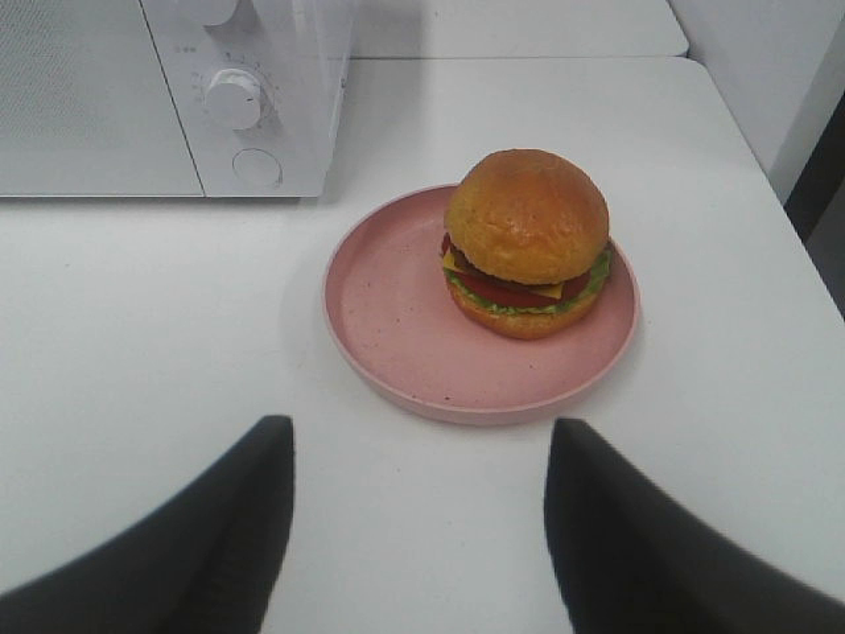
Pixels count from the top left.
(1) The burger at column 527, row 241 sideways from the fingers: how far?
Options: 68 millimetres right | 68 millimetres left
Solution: 68 millimetres right
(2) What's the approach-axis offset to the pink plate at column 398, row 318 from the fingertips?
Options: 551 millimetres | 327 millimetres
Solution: 327 millimetres
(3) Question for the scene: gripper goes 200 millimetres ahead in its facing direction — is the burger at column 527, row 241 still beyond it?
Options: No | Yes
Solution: Yes
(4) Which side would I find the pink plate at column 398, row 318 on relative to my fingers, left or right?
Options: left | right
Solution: left
